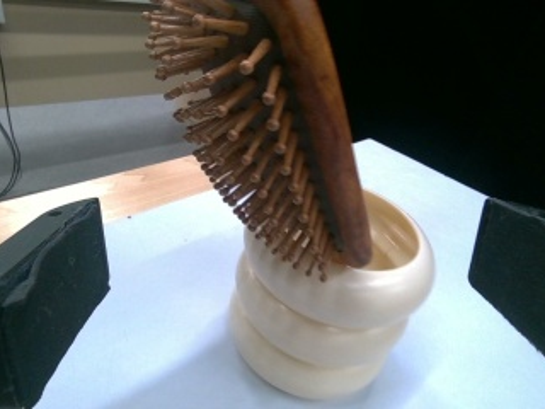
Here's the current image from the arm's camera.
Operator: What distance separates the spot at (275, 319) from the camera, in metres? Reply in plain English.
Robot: It's roughly 0.186 m from the lens.
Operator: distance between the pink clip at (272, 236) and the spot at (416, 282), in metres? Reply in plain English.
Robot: I'd need a view that shows the pink clip, and this one doesn't.
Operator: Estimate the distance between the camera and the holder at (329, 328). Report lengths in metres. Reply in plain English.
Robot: It's 0.182 m away.
